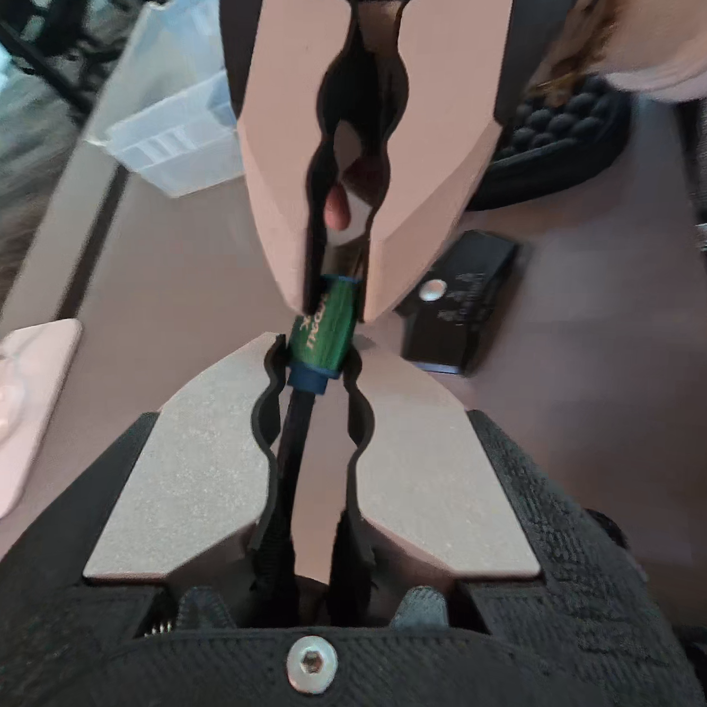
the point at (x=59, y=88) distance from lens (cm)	209.6
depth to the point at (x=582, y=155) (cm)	27.7
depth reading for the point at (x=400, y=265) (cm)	10.7
